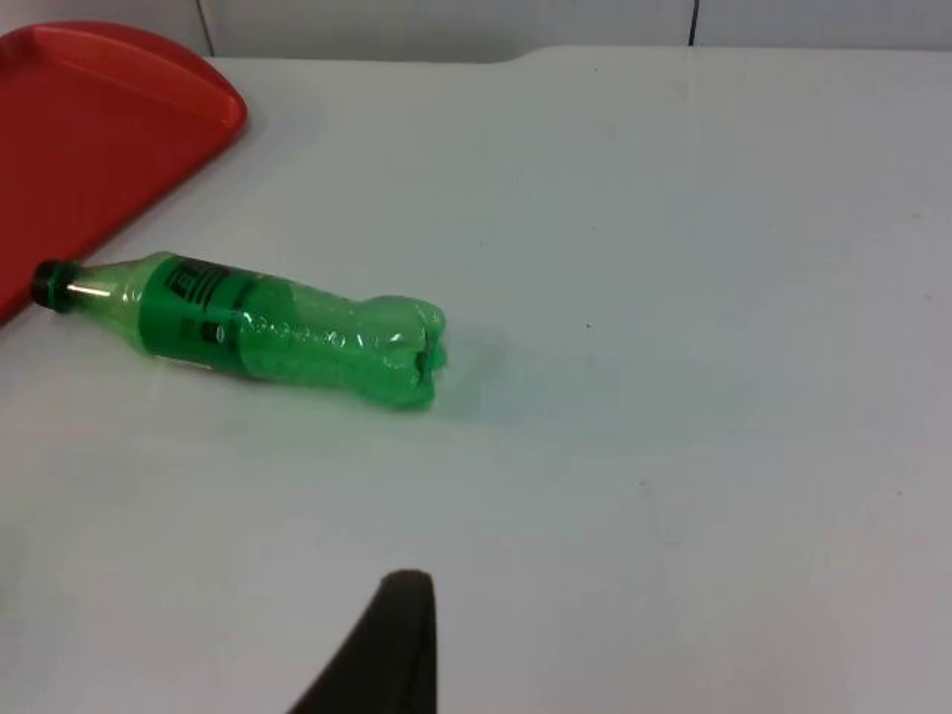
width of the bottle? ~2.1 in
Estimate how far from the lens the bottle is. ~18.6 in
